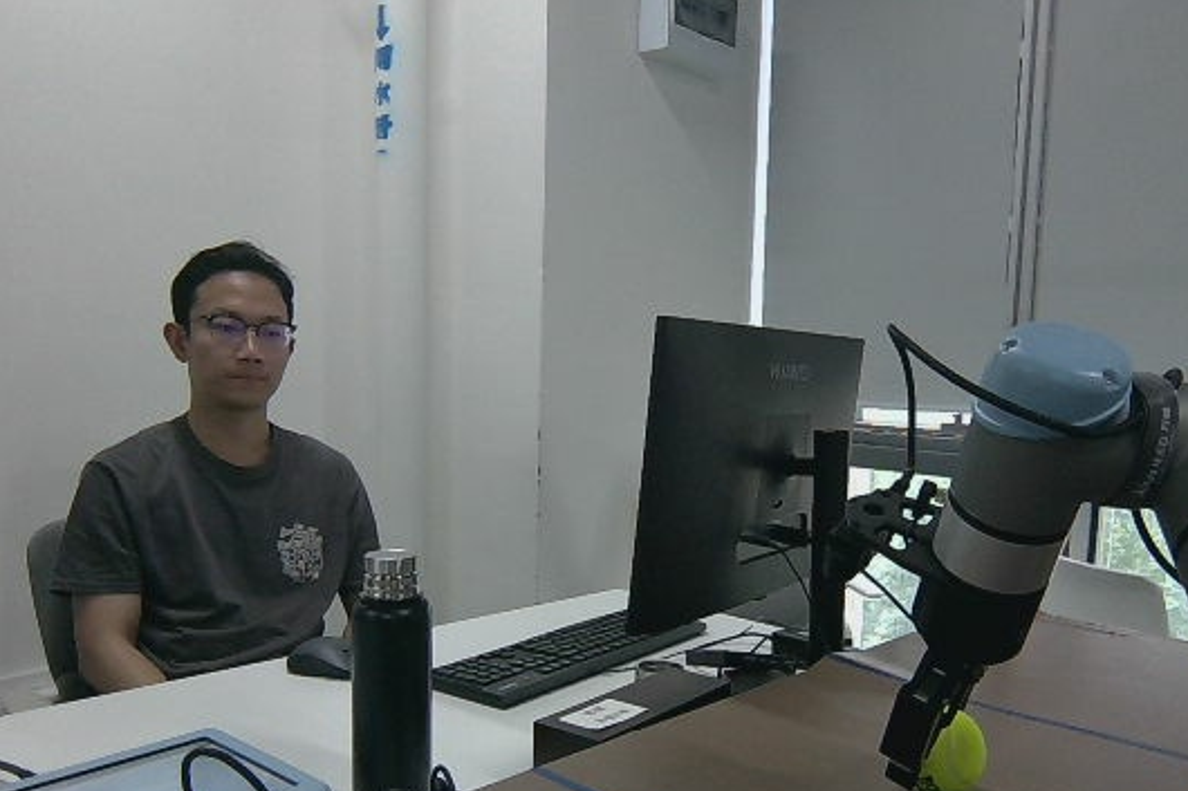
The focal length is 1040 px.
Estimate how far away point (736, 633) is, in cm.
146.1
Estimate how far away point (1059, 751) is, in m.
0.85
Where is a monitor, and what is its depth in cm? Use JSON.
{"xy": [747, 464], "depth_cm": 115.7}
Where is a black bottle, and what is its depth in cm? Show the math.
Position in the image: (391, 677)
Edge pixels: (353, 683), (431, 682)
Apparent size = sqrt((431 - 353)**2 + (683 - 682)**2) = 78 px
Real size ~ 6.8 cm
Depth = focal length * real size / apparent size = 1040 * 6.8 / 78 = 90.7 cm
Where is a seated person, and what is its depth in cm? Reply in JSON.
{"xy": [216, 520], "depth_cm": 159.3}
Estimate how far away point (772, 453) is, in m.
1.20
